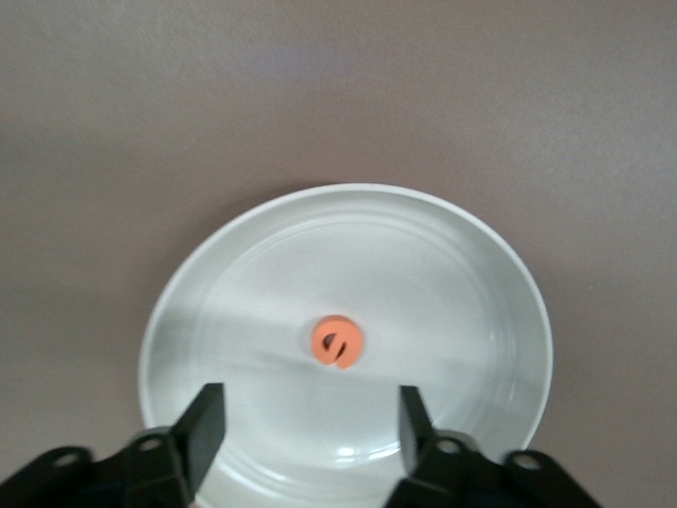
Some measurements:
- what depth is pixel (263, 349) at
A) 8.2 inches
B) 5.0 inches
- A
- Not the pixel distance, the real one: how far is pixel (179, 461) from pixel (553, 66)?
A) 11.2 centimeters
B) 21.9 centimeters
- B
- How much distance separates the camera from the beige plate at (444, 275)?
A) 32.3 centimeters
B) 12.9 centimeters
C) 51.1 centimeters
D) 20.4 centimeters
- D
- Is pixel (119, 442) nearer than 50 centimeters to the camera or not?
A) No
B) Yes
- B
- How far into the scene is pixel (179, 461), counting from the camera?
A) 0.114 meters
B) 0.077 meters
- A
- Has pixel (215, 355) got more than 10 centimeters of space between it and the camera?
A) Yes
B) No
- A
